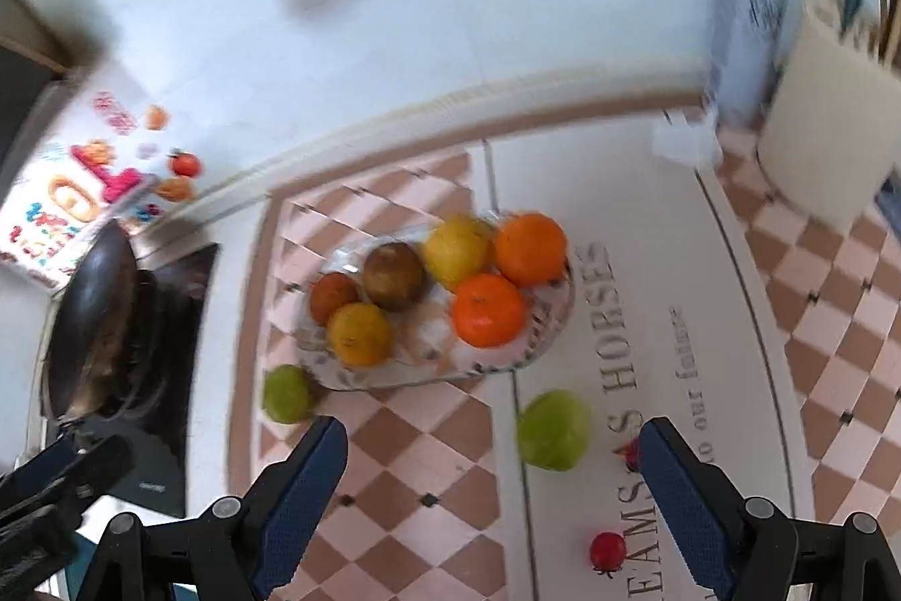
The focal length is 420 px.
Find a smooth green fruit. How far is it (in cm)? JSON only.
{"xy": [555, 424], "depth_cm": 28.6}
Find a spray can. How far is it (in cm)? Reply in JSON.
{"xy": [753, 5], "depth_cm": 25.4}
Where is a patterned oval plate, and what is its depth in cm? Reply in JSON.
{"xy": [428, 351], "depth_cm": 37.3}
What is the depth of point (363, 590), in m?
0.301
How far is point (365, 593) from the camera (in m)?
0.300
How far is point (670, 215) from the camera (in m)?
0.382
